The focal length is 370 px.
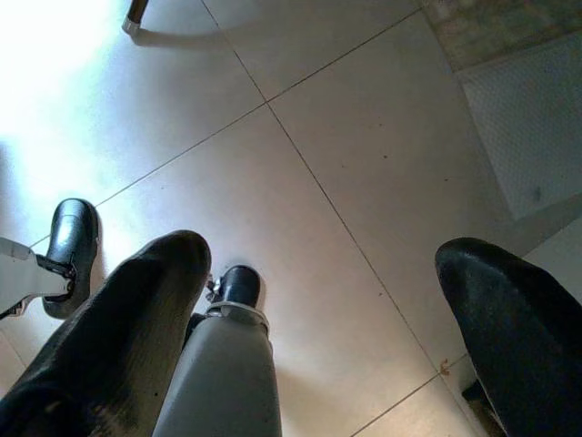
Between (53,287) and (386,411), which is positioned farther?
(386,411)

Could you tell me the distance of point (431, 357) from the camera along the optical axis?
663 mm

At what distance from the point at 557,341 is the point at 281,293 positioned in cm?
58.5

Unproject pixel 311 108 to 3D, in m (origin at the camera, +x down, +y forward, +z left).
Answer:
(-0.185, 0.626, -0.038)

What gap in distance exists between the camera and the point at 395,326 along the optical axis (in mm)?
652

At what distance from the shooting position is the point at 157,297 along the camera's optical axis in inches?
2.76

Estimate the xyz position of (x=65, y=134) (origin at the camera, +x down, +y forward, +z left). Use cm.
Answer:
(-13.7, 60.2, 36.8)

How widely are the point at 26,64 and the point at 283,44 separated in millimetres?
418

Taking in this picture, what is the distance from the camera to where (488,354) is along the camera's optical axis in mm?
79

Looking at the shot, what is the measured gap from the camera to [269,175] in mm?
625

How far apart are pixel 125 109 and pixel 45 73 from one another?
0.459 feet

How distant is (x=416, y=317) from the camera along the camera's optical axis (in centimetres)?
65.6

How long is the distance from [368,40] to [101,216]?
0.545 meters

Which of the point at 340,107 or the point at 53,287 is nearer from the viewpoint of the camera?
the point at 53,287

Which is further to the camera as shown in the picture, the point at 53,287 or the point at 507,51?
the point at 507,51

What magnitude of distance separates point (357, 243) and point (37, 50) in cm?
61.7

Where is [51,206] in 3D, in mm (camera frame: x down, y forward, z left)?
(-19, 607, 395)

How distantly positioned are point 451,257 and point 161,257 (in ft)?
0.232

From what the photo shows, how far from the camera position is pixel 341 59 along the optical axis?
628 millimetres

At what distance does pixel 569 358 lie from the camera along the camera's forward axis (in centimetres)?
5.9

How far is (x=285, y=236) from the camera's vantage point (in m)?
0.629
